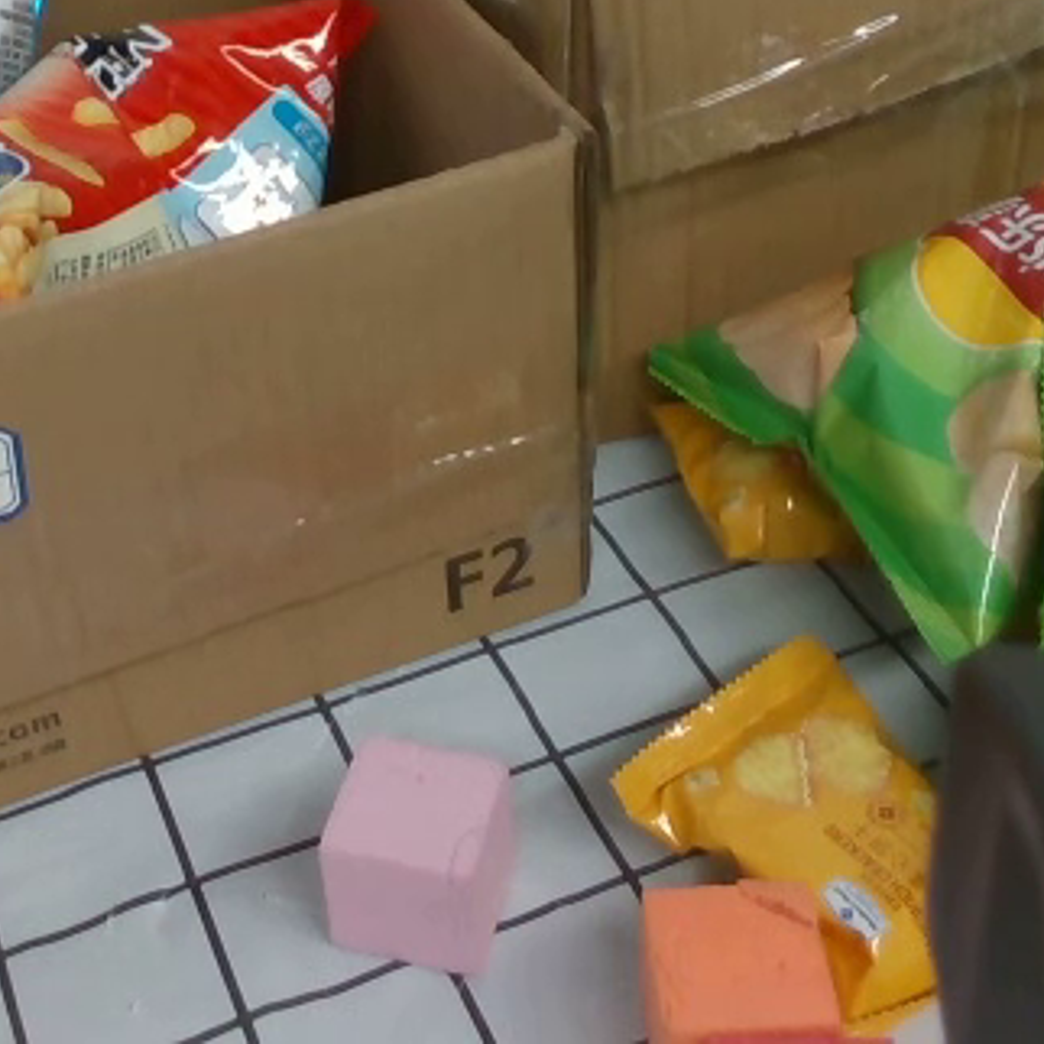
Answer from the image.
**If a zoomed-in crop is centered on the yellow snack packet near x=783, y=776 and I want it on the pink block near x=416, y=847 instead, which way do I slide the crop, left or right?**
left

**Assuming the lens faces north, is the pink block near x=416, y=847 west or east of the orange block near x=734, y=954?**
west

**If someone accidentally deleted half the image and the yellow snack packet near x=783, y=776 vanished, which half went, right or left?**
right

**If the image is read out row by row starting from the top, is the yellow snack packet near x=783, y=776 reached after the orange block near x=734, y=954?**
no

